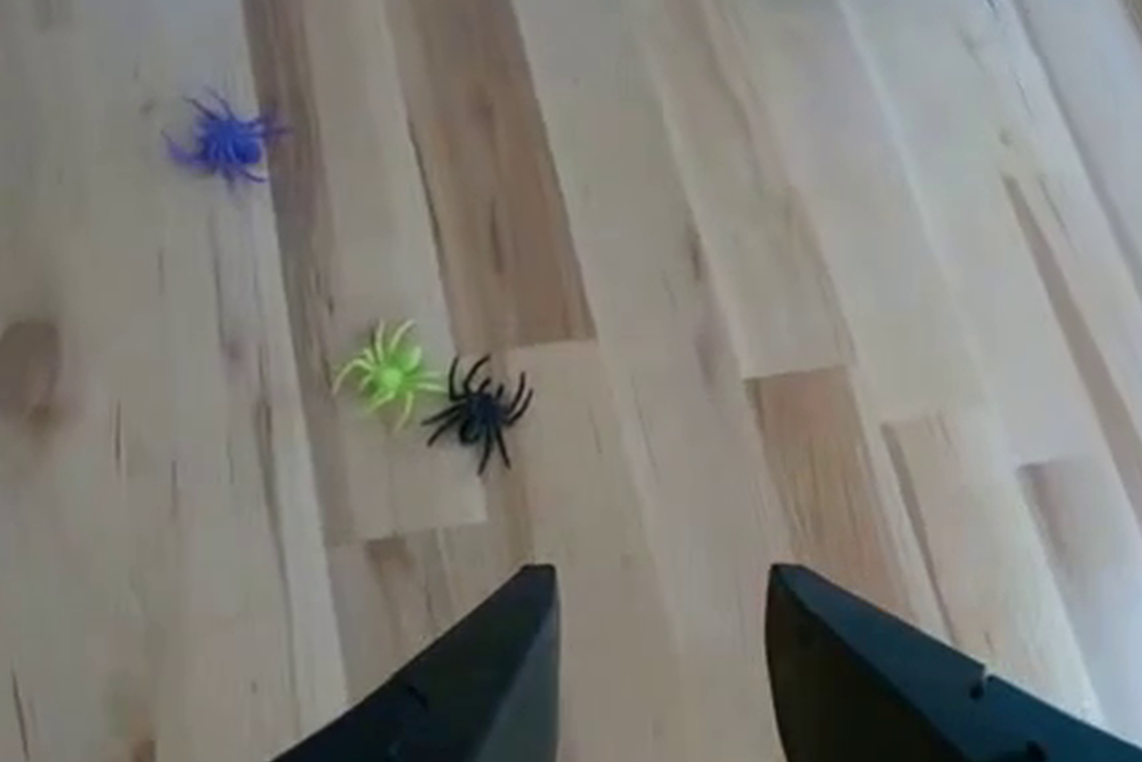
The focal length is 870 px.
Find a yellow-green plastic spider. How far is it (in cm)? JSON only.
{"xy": [397, 381], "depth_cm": 24.4}
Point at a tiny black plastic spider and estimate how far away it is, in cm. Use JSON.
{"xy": [480, 413], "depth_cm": 24.8}
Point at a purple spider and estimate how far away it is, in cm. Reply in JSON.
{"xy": [231, 143], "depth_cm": 25.3}
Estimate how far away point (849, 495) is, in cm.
27.3
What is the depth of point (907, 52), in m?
0.34
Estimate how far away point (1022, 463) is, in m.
0.29
